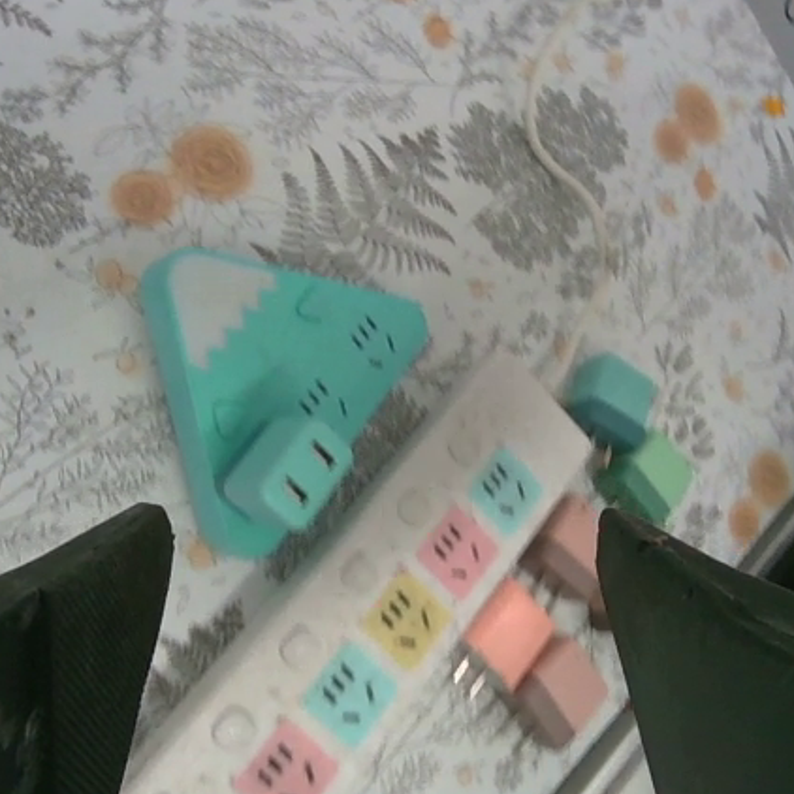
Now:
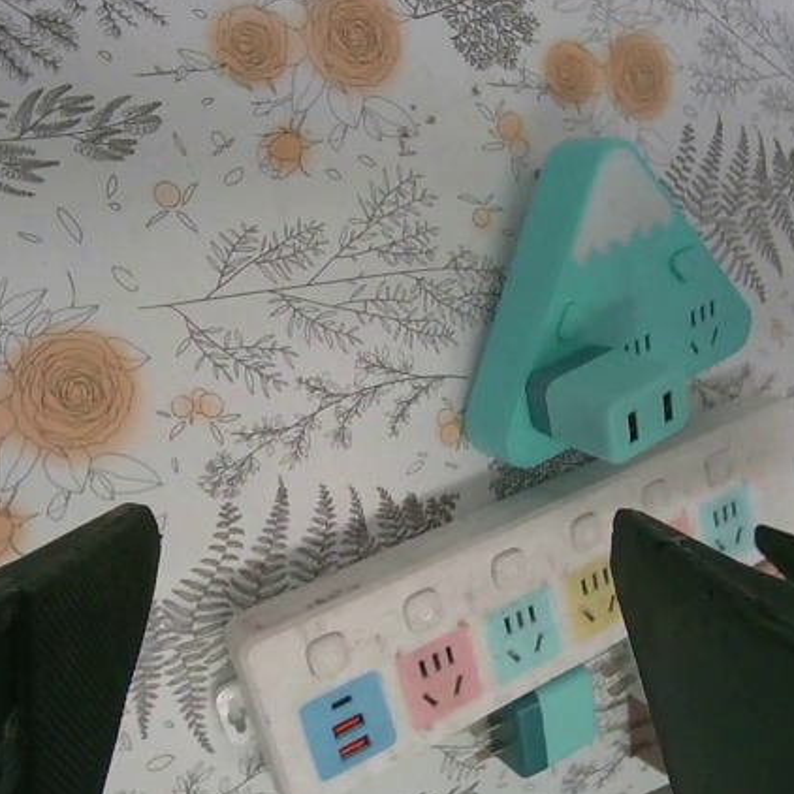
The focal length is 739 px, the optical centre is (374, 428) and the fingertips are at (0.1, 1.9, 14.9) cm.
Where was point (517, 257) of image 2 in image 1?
[165, 382]
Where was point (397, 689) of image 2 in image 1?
out of view
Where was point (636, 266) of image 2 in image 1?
[264, 336]
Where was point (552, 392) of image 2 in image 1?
[230, 490]
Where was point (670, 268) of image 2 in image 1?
[302, 318]
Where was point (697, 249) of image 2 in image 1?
[319, 287]
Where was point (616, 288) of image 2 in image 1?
[255, 366]
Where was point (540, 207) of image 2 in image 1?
[156, 333]
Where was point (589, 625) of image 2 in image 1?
[413, 651]
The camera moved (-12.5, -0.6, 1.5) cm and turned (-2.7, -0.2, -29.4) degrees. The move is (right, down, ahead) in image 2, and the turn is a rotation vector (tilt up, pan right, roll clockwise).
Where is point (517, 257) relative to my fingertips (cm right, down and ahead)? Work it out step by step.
Same point in image 1: (165, 382)
Lens distortion: small
With the camera's turn undone = (165, 382) rotated by (2.7, 0.2, 29.4) degrees = (225, 252)
Shift in x = 225 - 517 = -292 px
Pixels from centre = 225 - 374 = -149 px
Depth = (focal length * move right - pixels from centre * move ahead) / shift = (739 * (-12.5) - (-149) * 1.5) / (-292) = (-9237.5 - (-223.5)) / (-292) = -9014 / (-292) = 30.9 cm
Right of the camera = (x - centre x) * depth / focal length = (517 - 374) * 30.9 / 739 = 6.0 cm
Down from the camera = (y - centre y) * depth / focal length = (257 - 428) * 30.9 / 739 = -7.2 cm
Offset = (right, down, depth) - fingertips = (6.0, -7.2, 30.9) - (0.1, 1.9, 14.9) = (5.9, -9.1, 16.0) cm
Is that point where the fingertips would close? no
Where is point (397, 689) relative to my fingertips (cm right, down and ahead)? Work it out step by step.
Same point in image 1: out of view, so can't triangulate
Depth ≈ 29.0 cm
Right of the camera = (x - centre x) * depth / focal length = (397 - 374) * 29.0 / 739 = 0.9 cm
Down from the camera = (y - centre y) * depth / focal length = (689 - 428) * 29.0 / 739 = 10.2 cm
Offset = (right, down, depth) - fingertips = (0.9, 10.2, 29.0) - (0.1, 1.9, 14.9) = (0.8, 8.3, 14.1) cm
Is that point where the fingertips would close? no
